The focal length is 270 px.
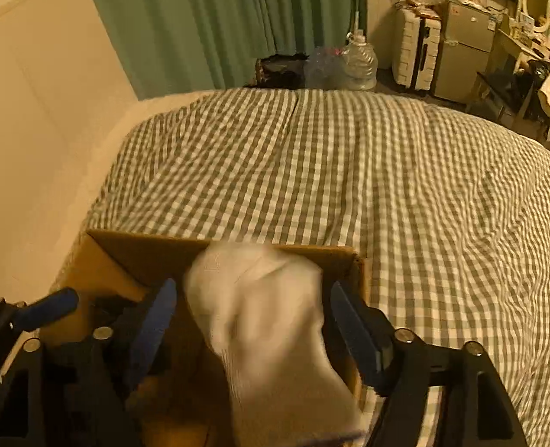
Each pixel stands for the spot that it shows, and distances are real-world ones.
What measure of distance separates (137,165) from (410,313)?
534mm

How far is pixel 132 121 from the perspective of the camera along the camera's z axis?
708 mm

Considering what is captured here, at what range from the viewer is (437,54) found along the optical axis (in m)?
1.300

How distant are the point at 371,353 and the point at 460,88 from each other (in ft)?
7.104

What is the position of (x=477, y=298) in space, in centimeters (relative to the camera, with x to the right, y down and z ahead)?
(23.1, 8.8, 23.1)

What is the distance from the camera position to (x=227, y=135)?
44.0 cm

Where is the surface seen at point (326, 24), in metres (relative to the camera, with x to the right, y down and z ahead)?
(0.454, -1.593, 1.693)

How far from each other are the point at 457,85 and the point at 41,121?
228.3 cm

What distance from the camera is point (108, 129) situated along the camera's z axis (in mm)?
673

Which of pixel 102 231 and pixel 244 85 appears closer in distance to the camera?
pixel 102 231

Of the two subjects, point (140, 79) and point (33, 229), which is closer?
point (33, 229)

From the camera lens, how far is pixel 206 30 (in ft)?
3.703

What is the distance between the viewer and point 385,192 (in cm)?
35.5

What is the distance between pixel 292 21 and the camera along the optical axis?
1755mm

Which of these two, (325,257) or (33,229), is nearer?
(325,257)

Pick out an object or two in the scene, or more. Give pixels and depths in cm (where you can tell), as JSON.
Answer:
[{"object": "grey-and-white checked bedspread", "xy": [384, 179], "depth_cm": 37.1}, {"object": "box", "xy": [151, 241], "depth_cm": 17.6}, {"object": "white sock", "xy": [271, 331]}, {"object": "water jug", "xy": [360, 62]}]

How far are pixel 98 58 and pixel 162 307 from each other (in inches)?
33.25

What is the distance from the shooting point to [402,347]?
65 millimetres
